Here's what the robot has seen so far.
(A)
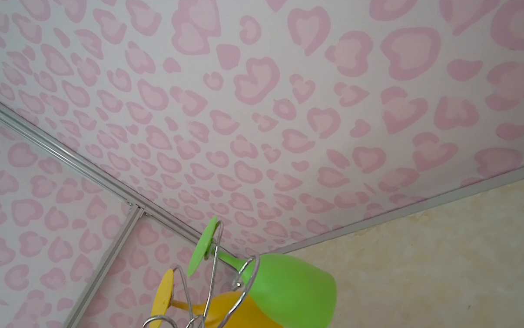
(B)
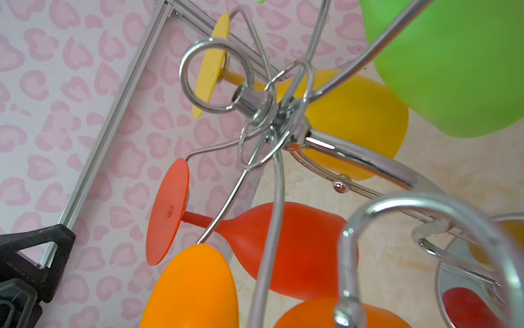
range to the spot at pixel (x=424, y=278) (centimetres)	37
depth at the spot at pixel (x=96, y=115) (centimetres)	65
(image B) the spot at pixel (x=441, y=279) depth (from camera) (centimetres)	34
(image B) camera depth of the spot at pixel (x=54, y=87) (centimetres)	61
